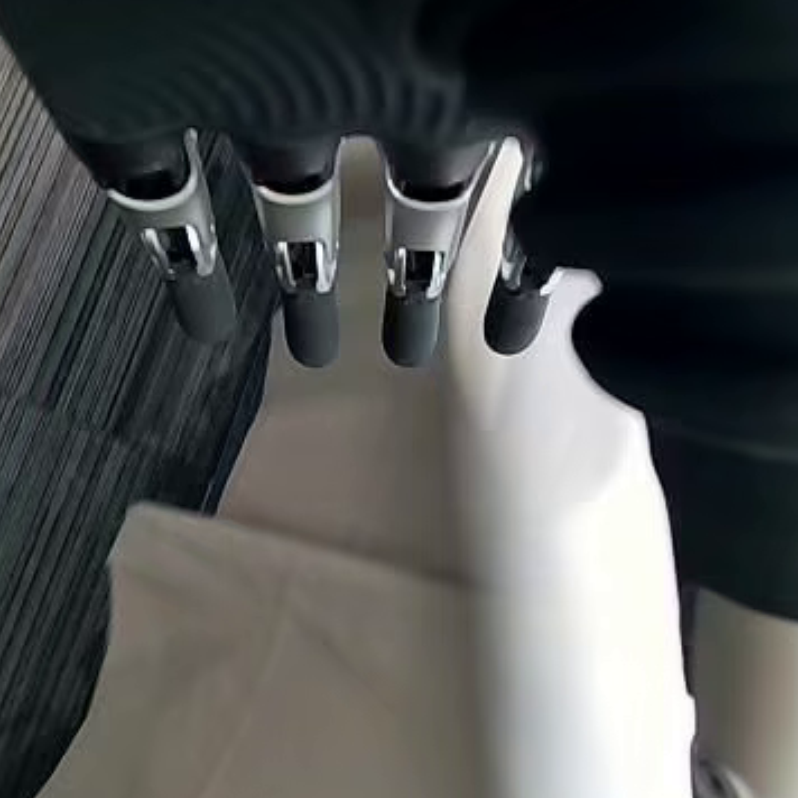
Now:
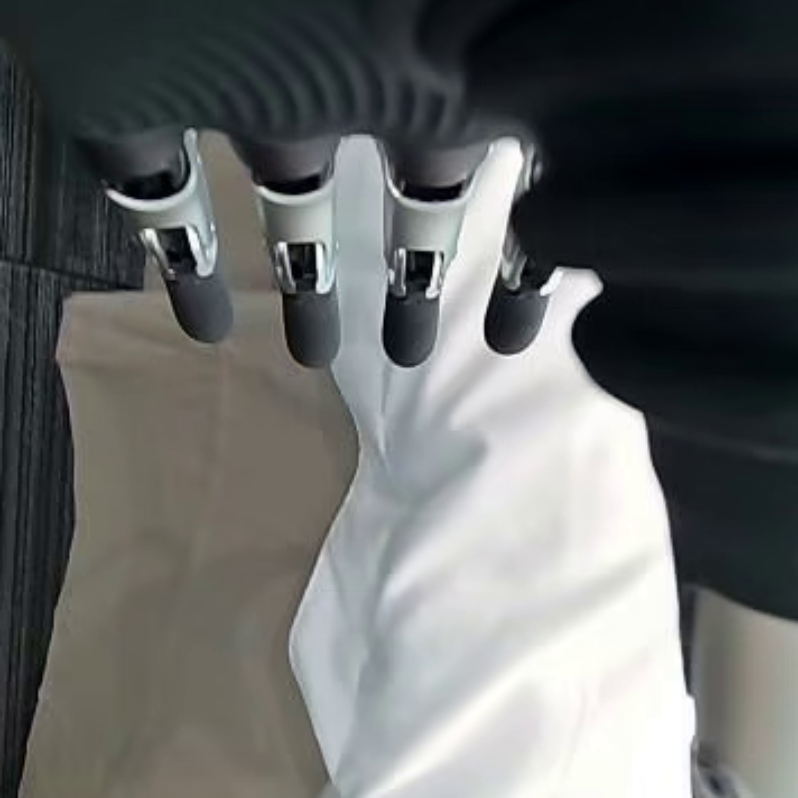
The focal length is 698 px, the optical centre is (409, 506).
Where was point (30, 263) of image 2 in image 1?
[109, 431]
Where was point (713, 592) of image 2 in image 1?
on the gripper
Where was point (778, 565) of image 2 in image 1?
on the gripper
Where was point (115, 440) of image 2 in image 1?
[145, 636]
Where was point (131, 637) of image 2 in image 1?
out of view
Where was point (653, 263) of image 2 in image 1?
on the gripper
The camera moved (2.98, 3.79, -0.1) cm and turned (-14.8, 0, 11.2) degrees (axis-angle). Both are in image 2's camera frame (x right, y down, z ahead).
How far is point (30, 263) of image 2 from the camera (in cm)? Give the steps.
Same point in image 1: (109, 431)
Lens distortion: small
With the camera's turn undone = (109, 431) rotated by (14.8, 0, -11.2) degrees = (66, 305)
Disparity in y = 305 − 263 = 42 px
Pixels from centre = 305 − 506 = -201 px
Depth = (focal length × move down − pixels from centre × move ahead) / disparity = (698 × 3.79 − (-201) × (-0.1)) / 42 = (2645.42 − 20.1) / 42 = 2625.32 / 42 = 62.5 cm
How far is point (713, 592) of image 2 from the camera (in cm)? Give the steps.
Same point in image 1: it moves with the camera, so can't triangulate
Depth by eye ≈ 7.7 cm
